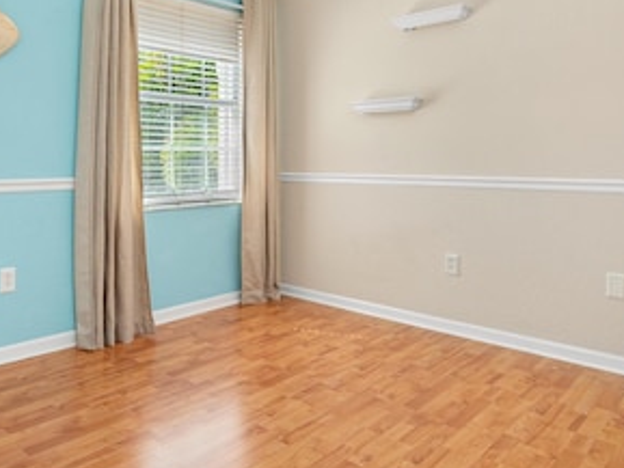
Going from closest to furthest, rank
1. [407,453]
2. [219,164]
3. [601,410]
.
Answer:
1. [407,453]
2. [601,410]
3. [219,164]

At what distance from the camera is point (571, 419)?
2.78 meters

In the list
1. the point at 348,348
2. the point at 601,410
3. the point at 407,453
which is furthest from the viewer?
the point at 348,348

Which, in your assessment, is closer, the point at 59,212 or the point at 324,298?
the point at 59,212

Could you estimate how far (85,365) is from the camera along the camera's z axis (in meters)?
2.99

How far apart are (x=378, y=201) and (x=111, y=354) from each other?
202 cm

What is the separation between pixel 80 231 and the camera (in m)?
3.16

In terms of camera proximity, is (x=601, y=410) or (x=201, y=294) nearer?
(x=601, y=410)

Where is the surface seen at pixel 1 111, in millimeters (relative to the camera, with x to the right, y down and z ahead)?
(-1617, -633, 2755)

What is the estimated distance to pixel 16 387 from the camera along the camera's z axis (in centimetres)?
266

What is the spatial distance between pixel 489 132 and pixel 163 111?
201cm

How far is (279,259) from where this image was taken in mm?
4591

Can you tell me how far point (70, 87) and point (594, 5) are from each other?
2.83 metres

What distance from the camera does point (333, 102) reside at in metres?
4.24

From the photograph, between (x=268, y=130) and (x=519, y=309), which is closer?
(x=519, y=309)

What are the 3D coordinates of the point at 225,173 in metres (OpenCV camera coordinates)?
(-0.66, -0.45, 4.24)

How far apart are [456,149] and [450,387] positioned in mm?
1449

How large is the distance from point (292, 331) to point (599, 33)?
2.35 m

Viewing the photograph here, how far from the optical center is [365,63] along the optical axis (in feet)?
13.3

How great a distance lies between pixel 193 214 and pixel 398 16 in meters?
1.90

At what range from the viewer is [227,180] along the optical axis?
14.0 ft

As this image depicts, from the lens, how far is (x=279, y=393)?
111 inches

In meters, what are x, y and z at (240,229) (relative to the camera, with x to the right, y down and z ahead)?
(-0.55, -0.04, 4.31)
